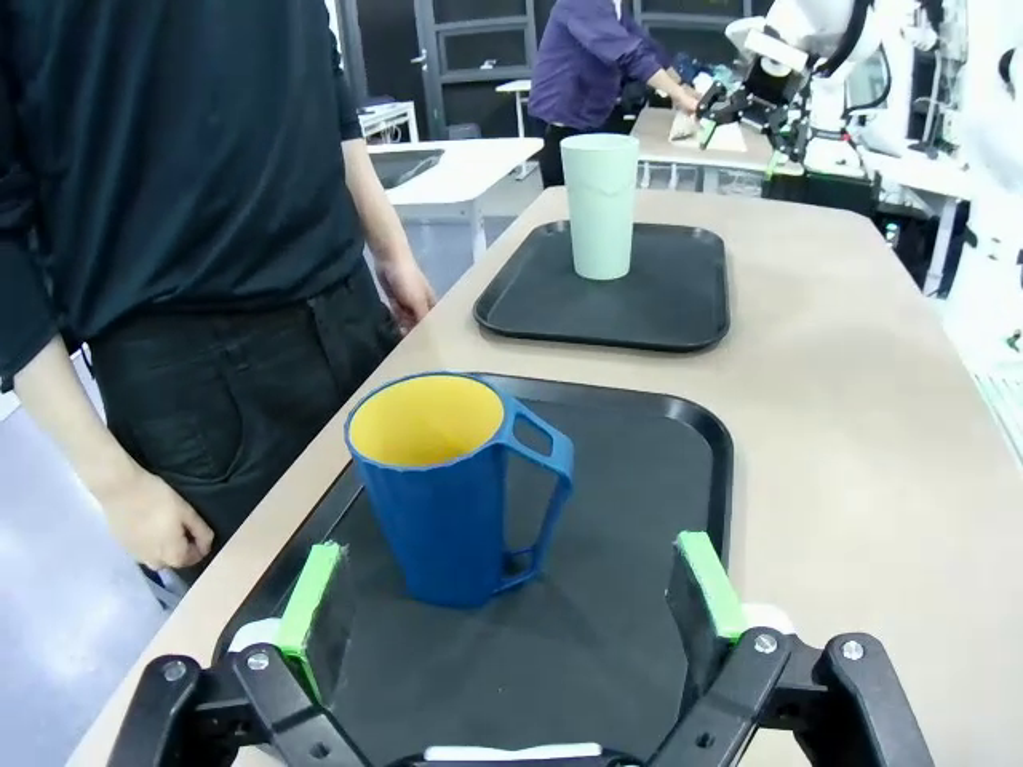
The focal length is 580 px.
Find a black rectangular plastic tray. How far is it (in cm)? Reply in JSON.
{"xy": [668, 304], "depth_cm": 59.9}
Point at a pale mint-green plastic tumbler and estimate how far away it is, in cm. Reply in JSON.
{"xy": [601, 160], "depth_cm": 57.0}
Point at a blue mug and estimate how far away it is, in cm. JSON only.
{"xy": [432, 440], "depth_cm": 30.0}
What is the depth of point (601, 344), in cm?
53.8
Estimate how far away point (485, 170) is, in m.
1.217
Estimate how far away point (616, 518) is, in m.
0.358
